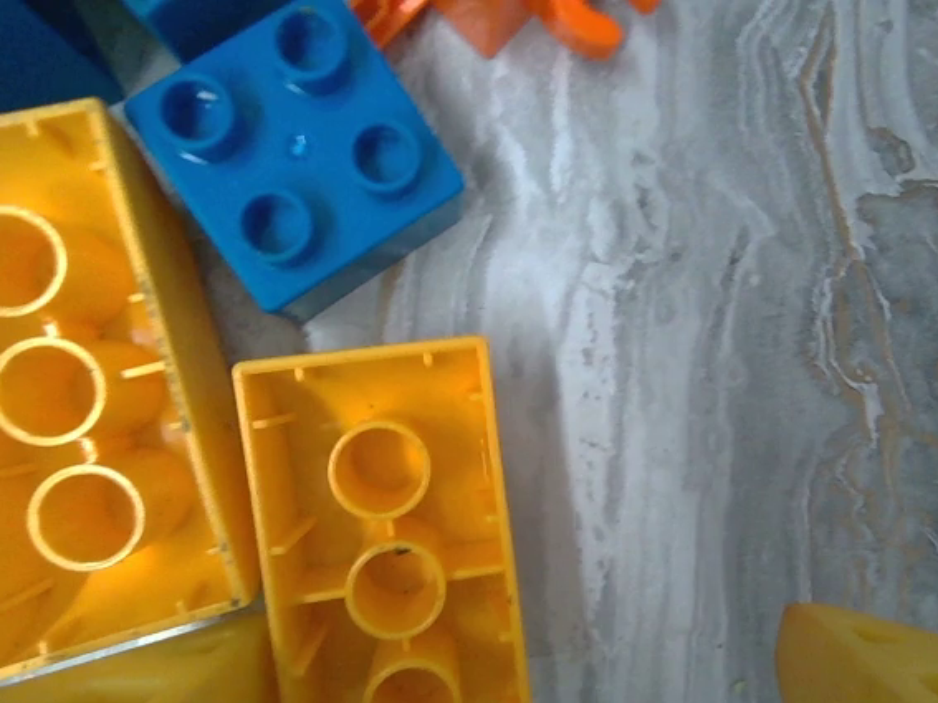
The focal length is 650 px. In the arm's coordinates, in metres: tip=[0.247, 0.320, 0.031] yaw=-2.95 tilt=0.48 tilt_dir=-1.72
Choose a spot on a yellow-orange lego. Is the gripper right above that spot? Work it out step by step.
Yellow-orange lego: at (381, 506)
Going straight down, the gripper lands at: (523, 608)
Error right in the picture ~ -0.021 m
Error up in the picture ~ 0.020 m
Picture right, in the arm's axes = (cos(yaw), sin(yaw)) = (cos(-2.95), sin(-2.95)) = (-0.982, -0.190)
Picture up, in the arm's axes = (-sin(yaw), cos(yaw)) = (0.190, -0.982)
Move = error right * picture right + error up * picture up = -0.021 * (-0.982, -0.190) + 0.020 * (0.190, -0.982) = (0.024, -0.016) m
New position = tip + move = (0.247, 0.320) + (0.024, -0.016) = (0.271, 0.304) m
Distance to move = sqrt(0.024**2 + (-0.016)**2) = 0.029 m
Lined up (within 0.02 m)? 0.029 >= 0.02, so no
